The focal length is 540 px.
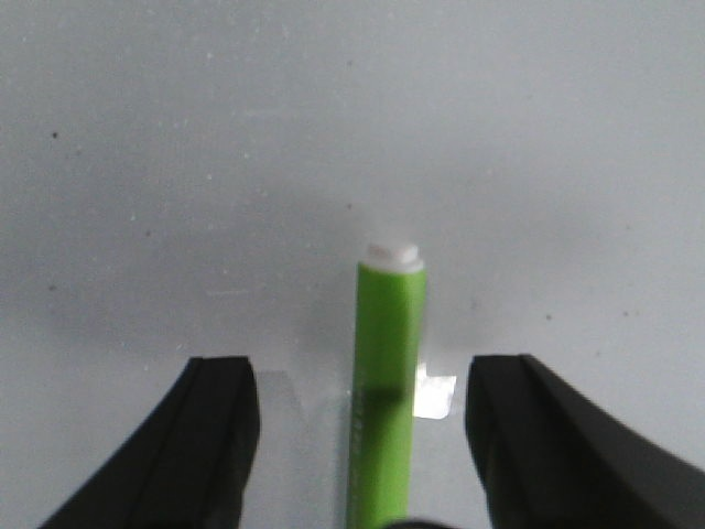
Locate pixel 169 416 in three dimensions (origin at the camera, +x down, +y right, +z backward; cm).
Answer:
(2.7, -3.0, -9.1)

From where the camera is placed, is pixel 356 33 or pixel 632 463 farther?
pixel 356 33

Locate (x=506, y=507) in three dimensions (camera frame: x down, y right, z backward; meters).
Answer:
(0.041, 0.025, -0.087)

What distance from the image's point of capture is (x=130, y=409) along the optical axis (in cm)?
13.7

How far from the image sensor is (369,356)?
13.5 centimetres

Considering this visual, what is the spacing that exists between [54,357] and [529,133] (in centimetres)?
12.7

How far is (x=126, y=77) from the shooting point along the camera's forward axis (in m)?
0.123

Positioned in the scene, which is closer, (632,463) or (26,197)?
(632,463)

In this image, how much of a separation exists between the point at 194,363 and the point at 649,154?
116 millimetres

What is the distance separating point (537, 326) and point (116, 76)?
0.118 meters

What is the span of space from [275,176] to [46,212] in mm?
54

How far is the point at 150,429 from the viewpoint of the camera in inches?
3.45

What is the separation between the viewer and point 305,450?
14.2cm

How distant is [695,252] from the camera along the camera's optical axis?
13.8 cm

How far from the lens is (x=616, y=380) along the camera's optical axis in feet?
0.470

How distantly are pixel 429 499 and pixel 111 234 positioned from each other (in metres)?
0.106

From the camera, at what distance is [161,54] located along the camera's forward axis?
0.404 feet

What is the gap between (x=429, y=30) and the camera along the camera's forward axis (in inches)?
4.94

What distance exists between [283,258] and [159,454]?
0.196ft

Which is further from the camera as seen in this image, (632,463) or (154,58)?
(154,58)

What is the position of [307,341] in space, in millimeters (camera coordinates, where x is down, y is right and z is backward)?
(23, -10, -137)
